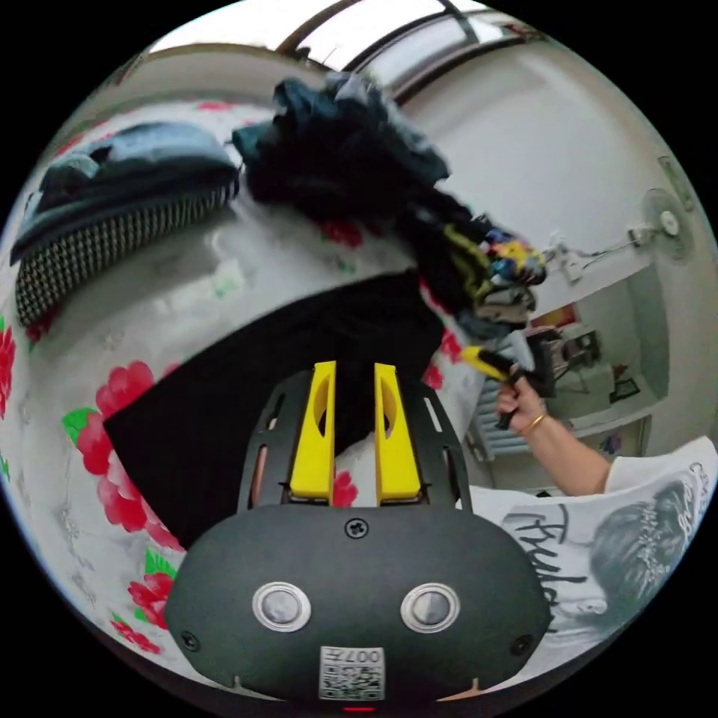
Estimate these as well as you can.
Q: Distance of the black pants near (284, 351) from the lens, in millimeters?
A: 252 millimeters
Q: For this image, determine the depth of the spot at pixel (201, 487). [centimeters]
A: 15.2 centimeters
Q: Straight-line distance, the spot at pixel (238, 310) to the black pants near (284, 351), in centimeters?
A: 8.4 centimeters
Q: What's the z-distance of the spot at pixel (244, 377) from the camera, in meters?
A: 0.215 meters
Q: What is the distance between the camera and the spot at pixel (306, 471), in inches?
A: 2.6 inches
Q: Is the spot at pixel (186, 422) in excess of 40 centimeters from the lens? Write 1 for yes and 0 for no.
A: 0
